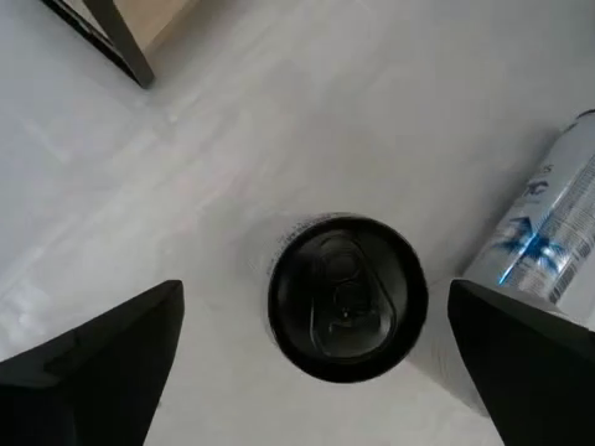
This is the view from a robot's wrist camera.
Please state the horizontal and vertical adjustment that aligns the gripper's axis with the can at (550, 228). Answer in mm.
right by 168, down by 34
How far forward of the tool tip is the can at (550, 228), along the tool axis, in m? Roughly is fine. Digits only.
0.15
